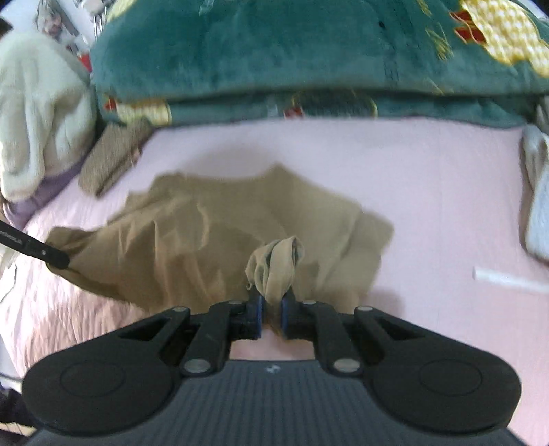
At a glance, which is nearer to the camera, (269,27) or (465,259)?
(465,259)

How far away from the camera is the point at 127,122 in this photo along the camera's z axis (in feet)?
1.821

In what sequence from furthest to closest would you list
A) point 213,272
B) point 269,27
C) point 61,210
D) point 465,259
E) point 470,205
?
1. point 61,210
2. point 269,27
3. point 470,205
4. point 465,259
5. point 213,272

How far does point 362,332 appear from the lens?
7.7cm

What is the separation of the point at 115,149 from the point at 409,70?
626mm

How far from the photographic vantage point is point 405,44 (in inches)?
11.20

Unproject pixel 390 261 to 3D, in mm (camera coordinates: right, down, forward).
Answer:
(141, 37, 280)

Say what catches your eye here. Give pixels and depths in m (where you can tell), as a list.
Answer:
- tan garment [205,240]
- white fleece [41,113]
- teal plush blanket [274,51]: 0.344 m
- white strip [507,278]

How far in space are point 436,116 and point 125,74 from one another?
2.092ft

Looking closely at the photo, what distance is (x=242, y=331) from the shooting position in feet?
0.285

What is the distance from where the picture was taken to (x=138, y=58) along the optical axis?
1.272 feet

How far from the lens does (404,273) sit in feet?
0.876

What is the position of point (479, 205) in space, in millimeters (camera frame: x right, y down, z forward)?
(303, -36, 279)

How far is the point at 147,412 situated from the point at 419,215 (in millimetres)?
348

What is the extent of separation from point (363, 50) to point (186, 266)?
39.7cm

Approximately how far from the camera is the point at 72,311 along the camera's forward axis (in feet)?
1.138

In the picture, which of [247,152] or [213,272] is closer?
[213,272]

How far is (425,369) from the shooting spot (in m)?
0.048
